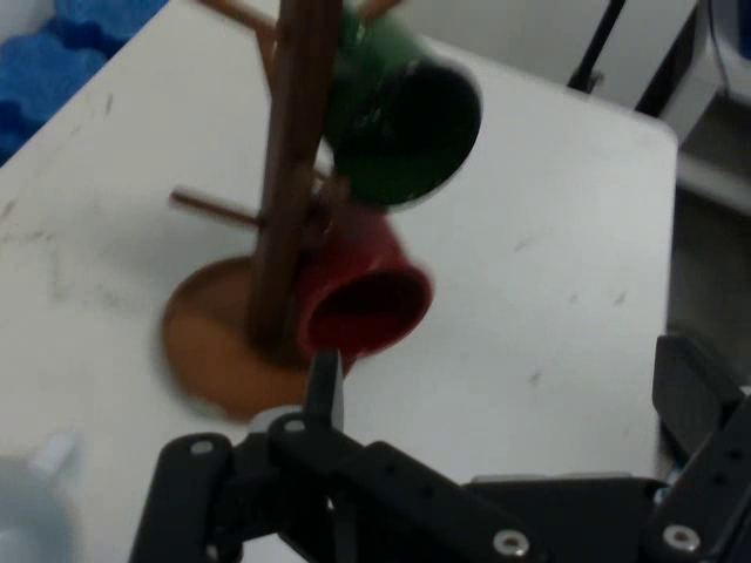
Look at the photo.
**how wide the red mug seen at (364, 298) is?**
Best guess: 8.8 cm.

